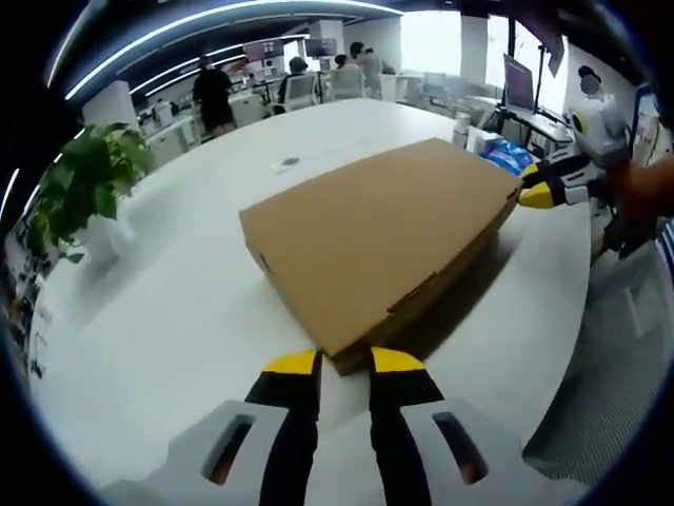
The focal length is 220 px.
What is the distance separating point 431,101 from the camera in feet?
11.577

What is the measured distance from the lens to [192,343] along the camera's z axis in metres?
0.192

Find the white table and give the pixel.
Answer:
[157,316]

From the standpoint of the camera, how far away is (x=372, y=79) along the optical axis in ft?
8.968

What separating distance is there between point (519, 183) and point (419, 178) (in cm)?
14.2

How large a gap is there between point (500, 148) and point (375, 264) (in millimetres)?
505

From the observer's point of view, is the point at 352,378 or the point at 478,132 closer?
the point at 352,378

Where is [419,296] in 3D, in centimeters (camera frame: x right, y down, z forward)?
(4.6, 2.8, 13.0)

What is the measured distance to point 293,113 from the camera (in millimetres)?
847

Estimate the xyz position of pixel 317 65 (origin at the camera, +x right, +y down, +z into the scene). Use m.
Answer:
(-0.446, -2.982, 2.635)

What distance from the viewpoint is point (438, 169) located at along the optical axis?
0.704 feet

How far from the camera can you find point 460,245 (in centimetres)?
14.4

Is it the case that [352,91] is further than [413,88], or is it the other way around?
[413,88]

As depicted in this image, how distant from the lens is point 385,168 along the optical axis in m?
0.216

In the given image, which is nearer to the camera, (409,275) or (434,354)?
(409,275)

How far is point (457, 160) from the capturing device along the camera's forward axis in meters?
0.230

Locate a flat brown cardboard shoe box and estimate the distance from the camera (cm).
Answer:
(380,237), 15.1 cm

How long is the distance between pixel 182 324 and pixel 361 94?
3.329 m

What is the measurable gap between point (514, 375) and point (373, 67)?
3.857 metres
